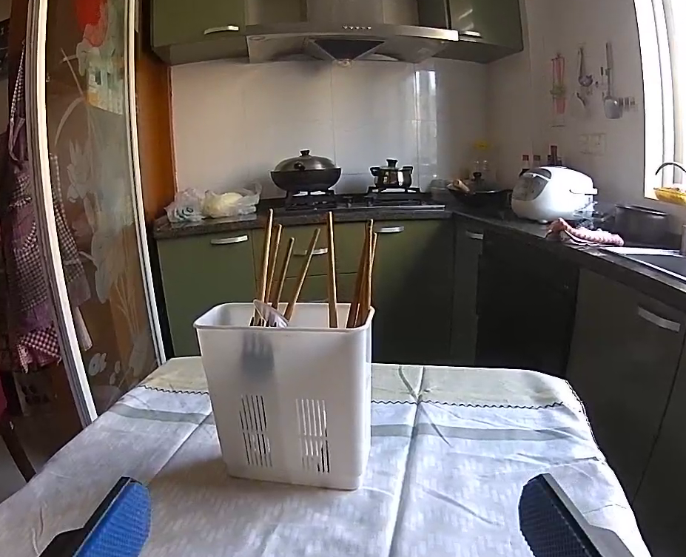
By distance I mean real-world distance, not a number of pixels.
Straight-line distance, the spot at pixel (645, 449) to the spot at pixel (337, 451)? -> 2.9 ft
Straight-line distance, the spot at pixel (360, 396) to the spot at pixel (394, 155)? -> 7.2 ft
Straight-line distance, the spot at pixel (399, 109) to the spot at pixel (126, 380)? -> 6.2 ft
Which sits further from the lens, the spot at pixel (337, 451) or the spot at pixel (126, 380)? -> the spot at pixel (126, 380)
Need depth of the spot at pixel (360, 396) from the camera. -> 1.2 ft
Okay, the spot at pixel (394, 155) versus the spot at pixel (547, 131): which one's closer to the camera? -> the spot at pixel (547, 131)
